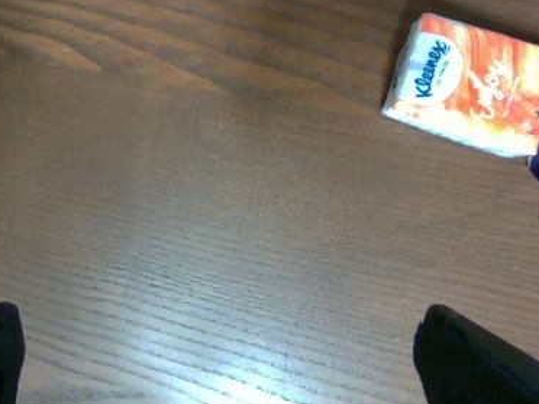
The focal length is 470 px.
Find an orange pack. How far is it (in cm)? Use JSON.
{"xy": [475, 89], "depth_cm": 22.9}
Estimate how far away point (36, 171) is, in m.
0.285
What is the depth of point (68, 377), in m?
0.283
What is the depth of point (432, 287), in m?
0.260
